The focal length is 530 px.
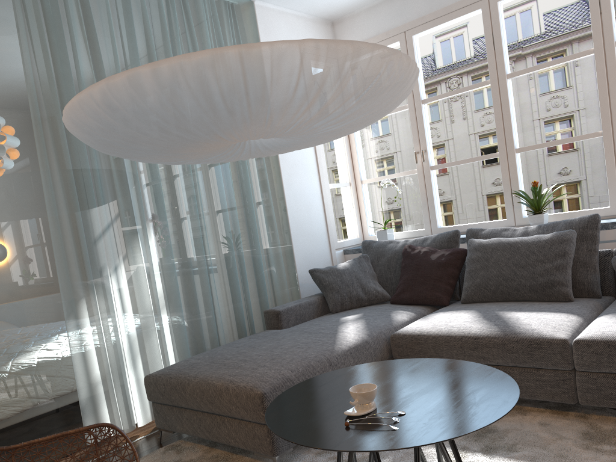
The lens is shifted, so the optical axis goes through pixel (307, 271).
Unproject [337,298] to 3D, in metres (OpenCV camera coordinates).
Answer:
(0.20, 0.19, 3.72)

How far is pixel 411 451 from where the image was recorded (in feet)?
7.83

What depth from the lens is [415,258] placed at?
3660 mm

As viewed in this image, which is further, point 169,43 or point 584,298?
point 169,43

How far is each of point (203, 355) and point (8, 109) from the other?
1.62m

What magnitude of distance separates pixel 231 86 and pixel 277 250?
7.97 feet

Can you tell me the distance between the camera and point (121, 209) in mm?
3093

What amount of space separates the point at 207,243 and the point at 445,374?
2.06 metres

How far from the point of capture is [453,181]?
204 feet

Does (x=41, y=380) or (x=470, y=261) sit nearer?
(x=41, y=380)

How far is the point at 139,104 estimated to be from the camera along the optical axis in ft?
5.59

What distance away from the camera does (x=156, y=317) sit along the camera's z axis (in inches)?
127

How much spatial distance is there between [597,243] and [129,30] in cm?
303

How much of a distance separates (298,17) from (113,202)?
2363mm

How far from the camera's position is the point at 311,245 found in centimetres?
432

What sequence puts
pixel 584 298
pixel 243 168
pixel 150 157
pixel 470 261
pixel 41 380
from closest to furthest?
pixel 150 157, pixel 41 380, pixel 584 298, pixel 470 261, pixel 243 168

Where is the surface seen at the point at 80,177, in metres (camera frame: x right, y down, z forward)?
(-1.25, -0.51, 2.92)

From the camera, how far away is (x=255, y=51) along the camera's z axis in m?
1.58

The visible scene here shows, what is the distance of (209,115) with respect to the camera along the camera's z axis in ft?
5.76

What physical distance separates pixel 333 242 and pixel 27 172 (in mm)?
2455

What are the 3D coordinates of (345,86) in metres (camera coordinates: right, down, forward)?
(0.13, -0.62, 1.80)

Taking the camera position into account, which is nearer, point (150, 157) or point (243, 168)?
point (150, 157)

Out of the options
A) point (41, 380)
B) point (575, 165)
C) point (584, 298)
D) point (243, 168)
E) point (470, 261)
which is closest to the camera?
point (41, 380)
